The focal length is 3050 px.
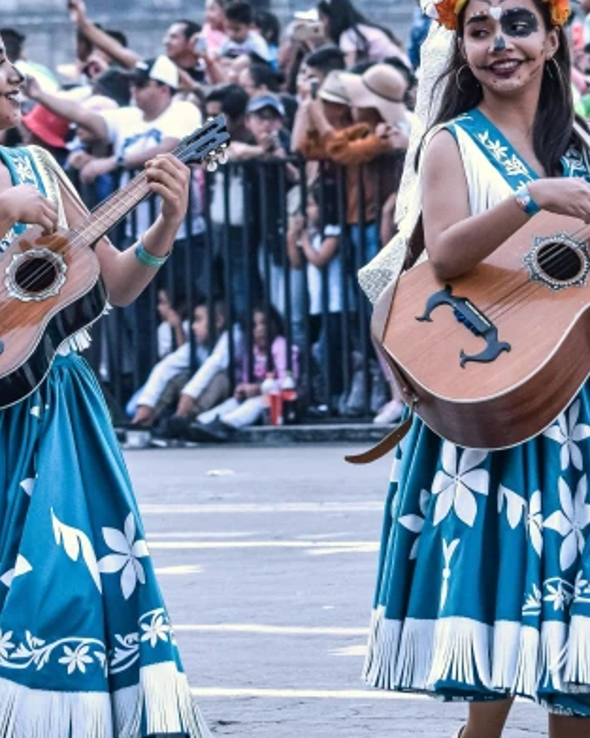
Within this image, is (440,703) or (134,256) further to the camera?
(440,703)

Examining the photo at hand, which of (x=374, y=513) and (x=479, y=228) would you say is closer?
(x=479, y=228)

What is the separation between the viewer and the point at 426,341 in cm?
650

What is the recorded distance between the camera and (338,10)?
17.8 meters

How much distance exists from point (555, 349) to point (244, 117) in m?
11.0

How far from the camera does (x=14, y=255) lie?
20.5ft

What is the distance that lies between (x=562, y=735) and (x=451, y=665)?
30cm

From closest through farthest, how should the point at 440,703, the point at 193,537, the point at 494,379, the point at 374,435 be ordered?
the point at 494,379, the point at 440,703, the point at 193,537, the point at 374,435

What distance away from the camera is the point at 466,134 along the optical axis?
21.6 ft

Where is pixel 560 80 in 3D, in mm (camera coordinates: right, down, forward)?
(588, -640, 6722)

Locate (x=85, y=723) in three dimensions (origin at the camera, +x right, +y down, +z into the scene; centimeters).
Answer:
(-40, 69, 591)

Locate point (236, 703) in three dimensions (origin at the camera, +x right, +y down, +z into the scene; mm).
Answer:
(-159, 912, 8347)

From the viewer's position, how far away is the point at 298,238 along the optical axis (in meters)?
17.1

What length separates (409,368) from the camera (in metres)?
6.44

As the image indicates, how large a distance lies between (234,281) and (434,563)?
11.0m

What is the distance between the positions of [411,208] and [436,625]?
3.22 ft

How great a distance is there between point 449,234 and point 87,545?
1.06 m

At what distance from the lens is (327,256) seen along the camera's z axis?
16.9 meters

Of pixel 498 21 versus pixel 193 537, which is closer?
pixel 498 21

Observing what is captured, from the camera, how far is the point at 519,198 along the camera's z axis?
20.7 feet

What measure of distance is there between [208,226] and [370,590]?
736 cm

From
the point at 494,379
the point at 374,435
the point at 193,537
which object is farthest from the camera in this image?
the point at 374,435

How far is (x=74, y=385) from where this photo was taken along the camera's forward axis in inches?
245
